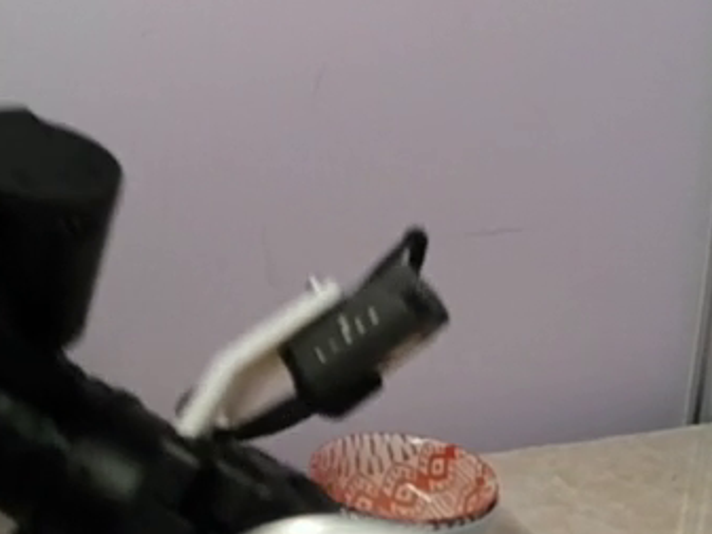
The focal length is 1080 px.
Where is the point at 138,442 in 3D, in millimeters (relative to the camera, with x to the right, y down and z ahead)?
(-68, 55, 332)

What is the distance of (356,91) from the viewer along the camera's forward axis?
81.8 cm

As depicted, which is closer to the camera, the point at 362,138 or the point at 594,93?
the point at 362,138

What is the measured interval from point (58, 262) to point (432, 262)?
585 mm

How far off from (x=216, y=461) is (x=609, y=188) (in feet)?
2.24

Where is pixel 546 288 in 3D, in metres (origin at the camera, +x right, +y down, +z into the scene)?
(0.165, 0.019, 0.932)

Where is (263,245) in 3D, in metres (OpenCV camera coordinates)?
(-0.071, -0.016, 0.821)

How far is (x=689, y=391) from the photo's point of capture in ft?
3.38

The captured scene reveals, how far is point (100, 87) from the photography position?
2.446ft

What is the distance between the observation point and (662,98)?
932 mm

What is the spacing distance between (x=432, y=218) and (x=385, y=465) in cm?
24.0

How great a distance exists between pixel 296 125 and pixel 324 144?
0.03 meters

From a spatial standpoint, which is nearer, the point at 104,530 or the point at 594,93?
the point at 104,530

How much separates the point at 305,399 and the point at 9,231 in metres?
0.10

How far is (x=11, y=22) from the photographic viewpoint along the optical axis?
0.71 meters

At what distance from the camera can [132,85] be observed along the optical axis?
0.75 meters

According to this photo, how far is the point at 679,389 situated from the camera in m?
1.03

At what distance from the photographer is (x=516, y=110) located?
0.88 m

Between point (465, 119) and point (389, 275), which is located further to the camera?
point (465, 119)

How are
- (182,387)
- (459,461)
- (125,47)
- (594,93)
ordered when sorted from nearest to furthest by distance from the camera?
(459,461), (125,47), (182,387), (594,93)

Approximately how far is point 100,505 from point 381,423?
0.59 meters

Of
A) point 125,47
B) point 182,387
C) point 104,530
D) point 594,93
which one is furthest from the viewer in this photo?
point 594,93

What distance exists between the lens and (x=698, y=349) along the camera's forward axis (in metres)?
1.02
